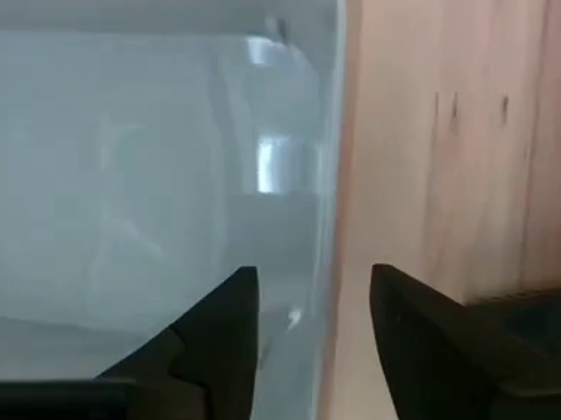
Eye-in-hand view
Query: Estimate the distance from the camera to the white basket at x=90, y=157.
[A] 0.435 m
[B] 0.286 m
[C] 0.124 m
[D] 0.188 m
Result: [B] 0.286 m
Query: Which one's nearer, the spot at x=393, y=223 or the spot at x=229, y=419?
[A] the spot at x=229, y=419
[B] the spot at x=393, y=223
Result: [A] the spot at x=229, y=419
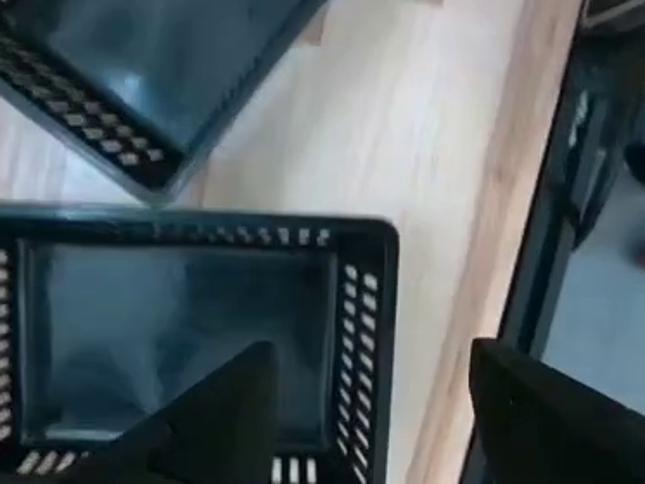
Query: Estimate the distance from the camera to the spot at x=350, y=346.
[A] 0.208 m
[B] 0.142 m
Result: [A] 0.208 m
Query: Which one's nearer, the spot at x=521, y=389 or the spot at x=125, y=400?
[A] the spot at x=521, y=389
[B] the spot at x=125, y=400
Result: [A] the spot at x=521, y=389
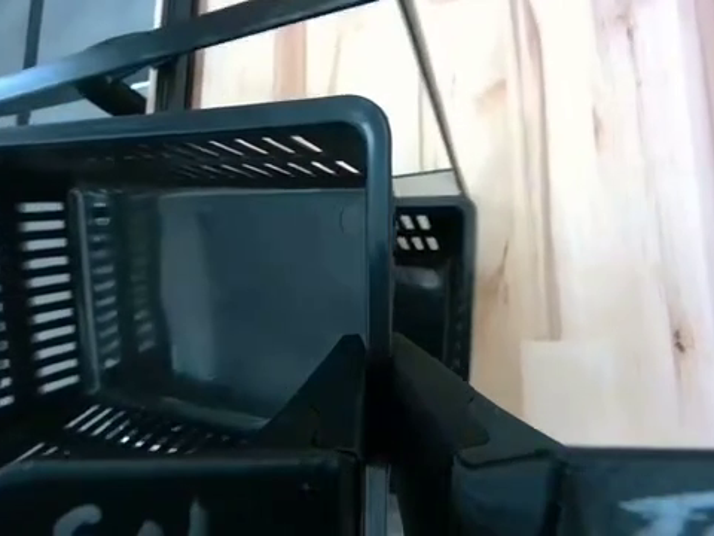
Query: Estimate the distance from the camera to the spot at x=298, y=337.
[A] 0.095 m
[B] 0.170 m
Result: [B] 0.170 m
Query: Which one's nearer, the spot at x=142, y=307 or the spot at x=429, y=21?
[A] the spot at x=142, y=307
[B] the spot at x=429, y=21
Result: [A] the spot at x=142, y=307
